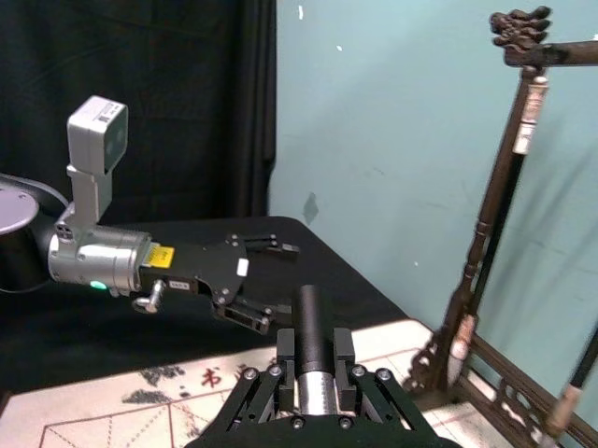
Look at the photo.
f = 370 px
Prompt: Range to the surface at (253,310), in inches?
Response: about 12.8 inches

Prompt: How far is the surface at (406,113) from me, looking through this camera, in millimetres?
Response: about 520 millimetres

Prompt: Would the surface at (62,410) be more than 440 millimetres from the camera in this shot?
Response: no

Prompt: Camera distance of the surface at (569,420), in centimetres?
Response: about 24.1 centimetres

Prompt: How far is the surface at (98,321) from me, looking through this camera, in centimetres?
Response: about 45.5 centimetres

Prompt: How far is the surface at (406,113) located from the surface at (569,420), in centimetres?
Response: about 40.1 centimetres

